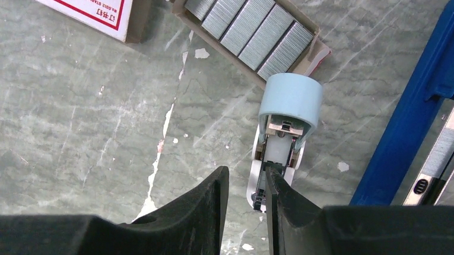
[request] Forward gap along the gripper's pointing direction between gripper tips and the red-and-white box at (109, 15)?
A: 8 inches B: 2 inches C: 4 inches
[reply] B: 2 inches
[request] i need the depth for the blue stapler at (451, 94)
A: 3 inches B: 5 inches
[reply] B: 5 inches
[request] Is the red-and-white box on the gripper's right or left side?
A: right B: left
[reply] B: left
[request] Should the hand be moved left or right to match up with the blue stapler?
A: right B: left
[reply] A: right
